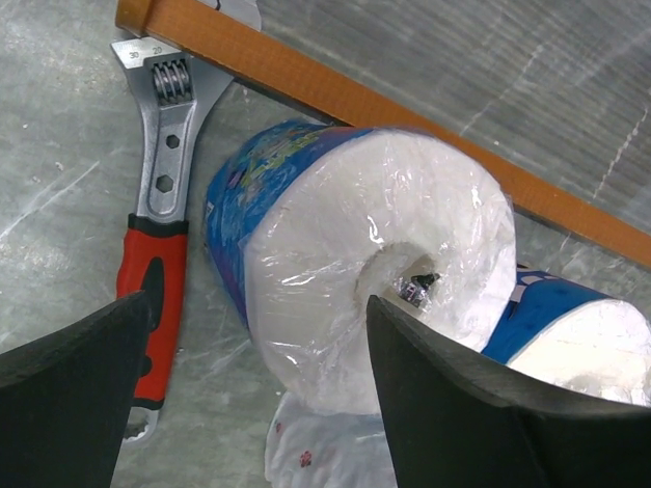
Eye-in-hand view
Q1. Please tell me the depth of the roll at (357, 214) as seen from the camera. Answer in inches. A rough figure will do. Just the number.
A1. 6

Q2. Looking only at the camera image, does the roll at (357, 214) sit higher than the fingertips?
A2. yes

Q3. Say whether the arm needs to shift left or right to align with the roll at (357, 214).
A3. right

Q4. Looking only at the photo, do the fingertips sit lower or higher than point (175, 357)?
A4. higher

